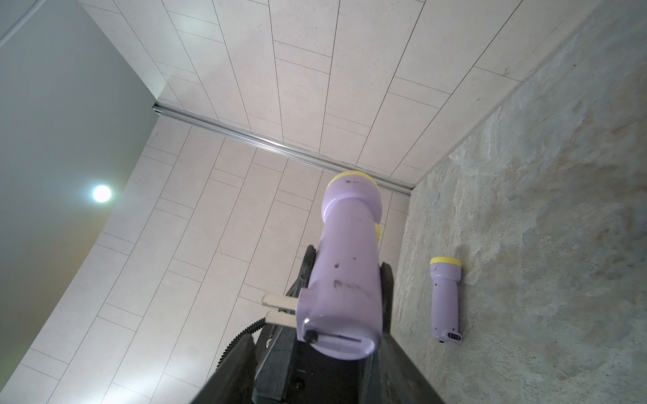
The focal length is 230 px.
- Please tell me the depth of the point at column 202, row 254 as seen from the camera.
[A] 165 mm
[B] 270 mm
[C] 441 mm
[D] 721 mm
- D
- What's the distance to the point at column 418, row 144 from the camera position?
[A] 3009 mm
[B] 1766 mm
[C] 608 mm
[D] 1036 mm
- C
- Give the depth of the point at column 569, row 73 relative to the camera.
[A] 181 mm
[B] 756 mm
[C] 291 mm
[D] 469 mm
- C
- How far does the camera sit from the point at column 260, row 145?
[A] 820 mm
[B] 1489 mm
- A
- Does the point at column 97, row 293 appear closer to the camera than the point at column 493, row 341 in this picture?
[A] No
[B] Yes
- A
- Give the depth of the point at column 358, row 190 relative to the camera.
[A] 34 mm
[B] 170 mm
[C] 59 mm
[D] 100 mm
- B
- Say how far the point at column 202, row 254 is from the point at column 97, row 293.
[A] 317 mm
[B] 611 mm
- A
